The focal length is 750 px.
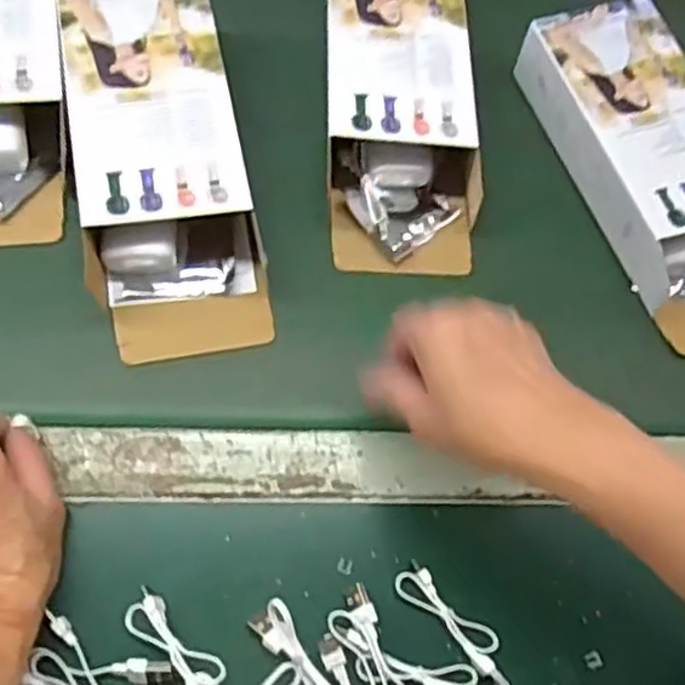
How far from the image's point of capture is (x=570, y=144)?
1.762 feet

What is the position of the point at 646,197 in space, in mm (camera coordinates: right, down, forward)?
(197, -94, 485)

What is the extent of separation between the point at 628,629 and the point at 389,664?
13.8cm

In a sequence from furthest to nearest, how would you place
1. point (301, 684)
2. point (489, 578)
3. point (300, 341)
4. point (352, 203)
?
point (352, 203), point (300, 341), point (489, 578), point (301, 684)

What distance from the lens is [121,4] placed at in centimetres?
49.6

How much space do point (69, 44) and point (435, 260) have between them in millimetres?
267

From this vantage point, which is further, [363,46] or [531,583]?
[363,46]

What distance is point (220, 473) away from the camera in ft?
1.395

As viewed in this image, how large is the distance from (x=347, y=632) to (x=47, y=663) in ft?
0.489

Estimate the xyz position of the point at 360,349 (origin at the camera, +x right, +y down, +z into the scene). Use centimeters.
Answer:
(1.1, 0.5, 46.1)

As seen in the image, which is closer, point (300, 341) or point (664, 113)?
point (300, 341)

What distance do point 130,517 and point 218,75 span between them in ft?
0.905

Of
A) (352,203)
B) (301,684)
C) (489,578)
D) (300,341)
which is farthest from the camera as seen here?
(352,203)

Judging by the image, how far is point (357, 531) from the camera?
1.358 feet

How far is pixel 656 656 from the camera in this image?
40.0 centimetres

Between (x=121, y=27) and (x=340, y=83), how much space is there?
5.59 inches

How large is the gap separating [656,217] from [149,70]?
33.4cm

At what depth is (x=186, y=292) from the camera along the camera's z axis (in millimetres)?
472

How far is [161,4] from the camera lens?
49.9cm

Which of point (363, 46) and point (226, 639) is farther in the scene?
point (363, 46)

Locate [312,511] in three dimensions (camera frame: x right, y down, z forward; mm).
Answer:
(-17, 95, 415)

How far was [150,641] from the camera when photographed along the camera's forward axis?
0.371 meters

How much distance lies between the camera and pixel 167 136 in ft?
1.504
